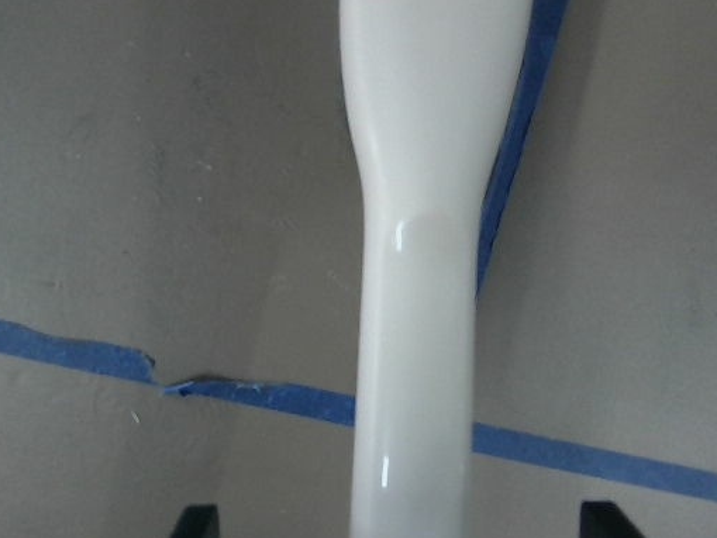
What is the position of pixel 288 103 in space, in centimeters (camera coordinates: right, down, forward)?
(-1.9, -4.5, 17.8)

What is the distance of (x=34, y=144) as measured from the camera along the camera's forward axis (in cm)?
17.6

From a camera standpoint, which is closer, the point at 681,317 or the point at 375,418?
the point at 375,418

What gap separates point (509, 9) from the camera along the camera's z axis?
0.422 feet

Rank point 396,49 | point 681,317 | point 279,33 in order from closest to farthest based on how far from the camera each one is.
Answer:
point 396,49
point 279,33
point 681,317

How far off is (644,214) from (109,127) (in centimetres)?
15.3

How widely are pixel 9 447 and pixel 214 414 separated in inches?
2.46

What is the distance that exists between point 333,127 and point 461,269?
68mm

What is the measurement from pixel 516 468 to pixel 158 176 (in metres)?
0.140

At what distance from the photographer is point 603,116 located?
0.603 feet

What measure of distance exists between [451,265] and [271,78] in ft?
0.261

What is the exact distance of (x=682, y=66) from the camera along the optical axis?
0.182 metres

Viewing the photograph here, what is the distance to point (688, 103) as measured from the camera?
7.27 inches

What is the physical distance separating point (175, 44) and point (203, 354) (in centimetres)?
8.7

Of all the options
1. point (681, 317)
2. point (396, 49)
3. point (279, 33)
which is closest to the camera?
point (396, 49)

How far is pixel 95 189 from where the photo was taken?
0.179m

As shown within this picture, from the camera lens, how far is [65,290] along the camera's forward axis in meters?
0.185

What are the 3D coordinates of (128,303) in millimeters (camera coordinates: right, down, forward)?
(-66, 10, 187)

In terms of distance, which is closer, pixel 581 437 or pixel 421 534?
pixel 421 534

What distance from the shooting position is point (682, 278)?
0.196m

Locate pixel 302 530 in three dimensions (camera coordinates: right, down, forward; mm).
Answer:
(-18, 83, 206)

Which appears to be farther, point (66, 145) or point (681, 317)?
point (681, 317)

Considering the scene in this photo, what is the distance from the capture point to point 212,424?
196mm
